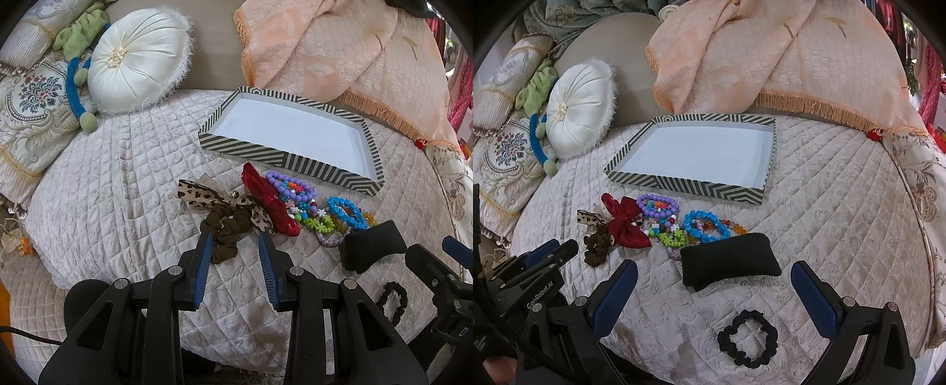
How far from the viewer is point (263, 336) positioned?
0.150 metres

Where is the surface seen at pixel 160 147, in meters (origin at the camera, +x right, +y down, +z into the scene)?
(-0.146, -0.093, 0.332)

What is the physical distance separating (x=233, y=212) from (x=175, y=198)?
0.090 m

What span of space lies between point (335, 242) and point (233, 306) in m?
0.147

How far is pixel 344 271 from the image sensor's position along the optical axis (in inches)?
7.18

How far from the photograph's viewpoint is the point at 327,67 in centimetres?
35.1

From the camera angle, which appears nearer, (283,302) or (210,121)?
(283,302)

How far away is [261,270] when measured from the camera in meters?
0.193

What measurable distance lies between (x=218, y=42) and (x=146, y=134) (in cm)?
35.8

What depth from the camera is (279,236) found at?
0.218 m

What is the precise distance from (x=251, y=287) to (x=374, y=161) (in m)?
0.312

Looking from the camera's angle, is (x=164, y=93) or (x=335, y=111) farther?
(x=164, y=93)

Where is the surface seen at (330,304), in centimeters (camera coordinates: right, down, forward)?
(4.4, 5.0, 6.4)

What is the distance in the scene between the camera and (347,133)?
13.89 inches

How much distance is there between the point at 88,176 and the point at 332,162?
486mm

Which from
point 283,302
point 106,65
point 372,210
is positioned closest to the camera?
point 283,302

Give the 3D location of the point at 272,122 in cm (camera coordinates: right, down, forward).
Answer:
(8.3, -15.3, 36.4)

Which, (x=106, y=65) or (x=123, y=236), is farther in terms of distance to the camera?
(x=106, y=65)

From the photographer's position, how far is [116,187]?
0.267 metres

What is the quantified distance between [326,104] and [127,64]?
1.757 feet

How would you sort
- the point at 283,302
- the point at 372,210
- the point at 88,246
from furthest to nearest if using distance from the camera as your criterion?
the point at 372,210
the point at 88,246
the point at 283,302

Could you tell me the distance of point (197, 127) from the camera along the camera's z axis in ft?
1.212

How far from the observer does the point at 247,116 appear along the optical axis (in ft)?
1.248
